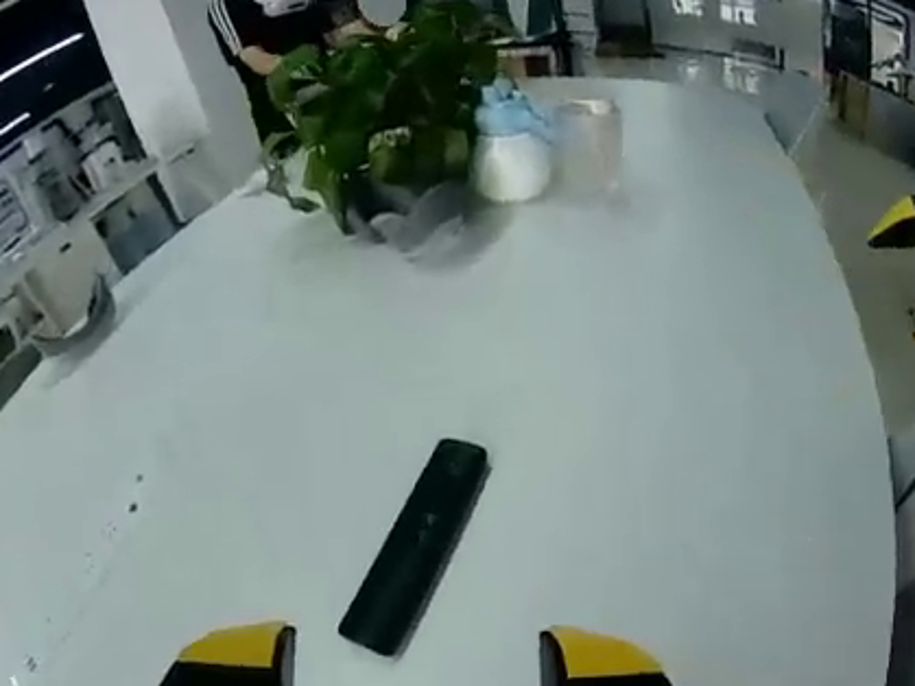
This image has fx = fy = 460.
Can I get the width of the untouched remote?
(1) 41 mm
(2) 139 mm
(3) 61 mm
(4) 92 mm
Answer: (1) 41 mm
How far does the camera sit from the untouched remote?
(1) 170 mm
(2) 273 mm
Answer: (2) 273 mm
